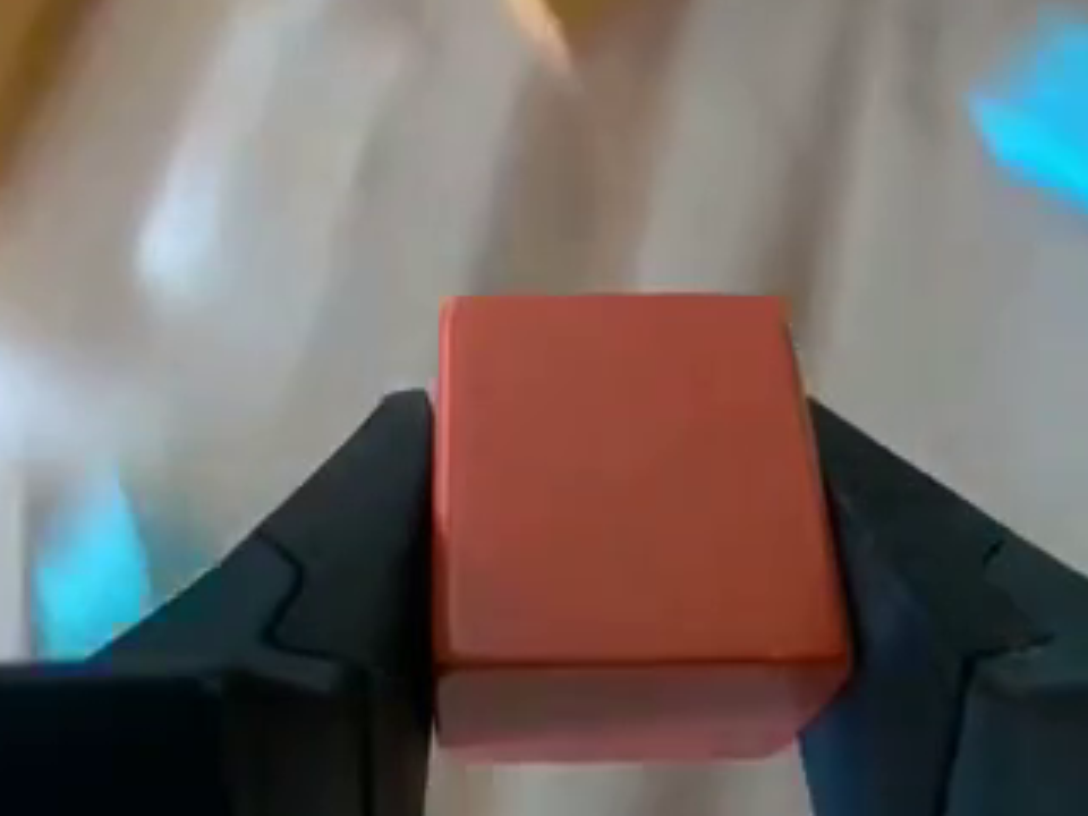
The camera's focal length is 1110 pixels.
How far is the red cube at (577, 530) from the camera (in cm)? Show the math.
Real size ≈ 3.0 cm
Opposite edges: (433, 530), (831, 530)
Size in pixels = 831 - 433 = 398 px
Depth = focal length × real size / size in pixels = 1110 × 3.0 / 398 = 8.4 cm
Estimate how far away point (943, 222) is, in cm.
22.9
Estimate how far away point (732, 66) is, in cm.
26.8
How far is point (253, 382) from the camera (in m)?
0.289
